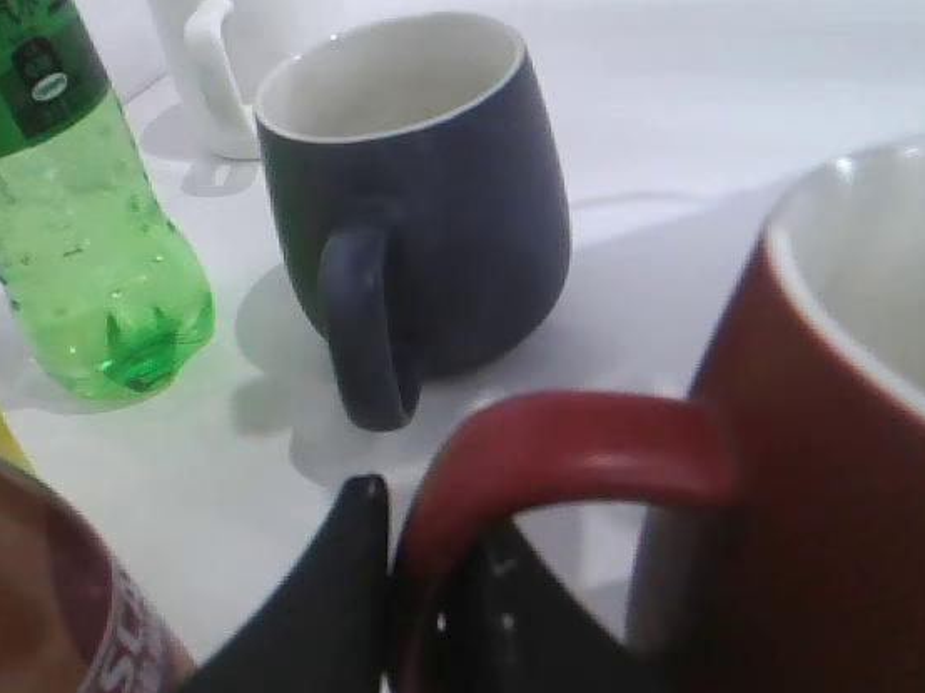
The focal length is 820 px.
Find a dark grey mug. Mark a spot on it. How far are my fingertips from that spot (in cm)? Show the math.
Where the fingertips would meet: at (416, 559), depth ≈ 12.0 cm
Dark grey mug: at (414, 197), depth ≈ 20.6 cm
Forward = object depth − fingertip depth = 20.6 − 12.0 = 8.6 cm
Right of the fingertips ≈ 0.2 cm
Down from the fingertips ≈ -6.5 cm
Straight-line distance = √(forward² + right² + down²) = √(8.6² + 0.2² + (-6.5)²) = 10.8 cm
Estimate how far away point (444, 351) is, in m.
0.233
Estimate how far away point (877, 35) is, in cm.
35.7
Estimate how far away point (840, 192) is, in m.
0.106
